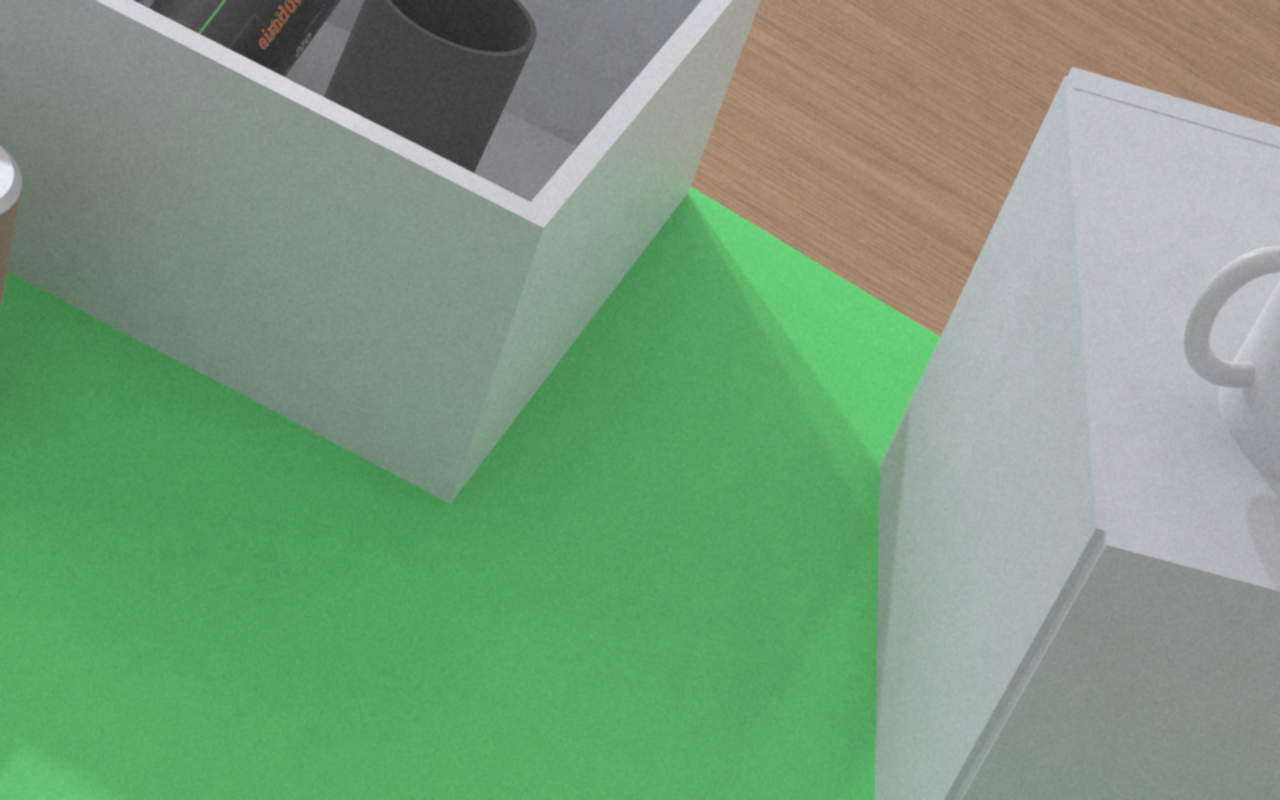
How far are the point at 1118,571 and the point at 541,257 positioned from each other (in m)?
0.31

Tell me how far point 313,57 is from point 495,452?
297 mm

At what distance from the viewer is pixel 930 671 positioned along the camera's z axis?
1197 millimetres

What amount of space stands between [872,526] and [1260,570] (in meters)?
0.35

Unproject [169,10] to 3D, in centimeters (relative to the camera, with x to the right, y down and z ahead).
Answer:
(-22.9, -19.0, 135.9)

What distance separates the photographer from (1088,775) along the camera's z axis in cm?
109.5

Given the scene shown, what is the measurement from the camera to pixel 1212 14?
347.6cm

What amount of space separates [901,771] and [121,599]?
13.50 inches

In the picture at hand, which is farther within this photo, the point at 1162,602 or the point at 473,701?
the point at 473,701

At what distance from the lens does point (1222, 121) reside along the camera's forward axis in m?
1.25

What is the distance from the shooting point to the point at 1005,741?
1.09m

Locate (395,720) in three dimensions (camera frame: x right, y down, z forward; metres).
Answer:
(-0.104, 0.137, 1.188)

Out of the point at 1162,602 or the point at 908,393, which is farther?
the point at 908,393

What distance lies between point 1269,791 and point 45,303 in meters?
0.60

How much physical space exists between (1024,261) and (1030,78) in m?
2.07

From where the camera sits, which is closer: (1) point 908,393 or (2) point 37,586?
(2) point 37,586

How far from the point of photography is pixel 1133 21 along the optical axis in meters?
3.41

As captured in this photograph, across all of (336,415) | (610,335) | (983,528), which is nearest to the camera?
(983,528)

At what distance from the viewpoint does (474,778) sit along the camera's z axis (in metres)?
1.18

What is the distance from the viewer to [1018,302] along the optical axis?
1.22 metres

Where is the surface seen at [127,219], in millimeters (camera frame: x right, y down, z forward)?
(-234, -82, 1273)

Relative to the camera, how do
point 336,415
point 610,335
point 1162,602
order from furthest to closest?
point 610,335
point 336,415
point 1162,602

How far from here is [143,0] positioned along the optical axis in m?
1.50
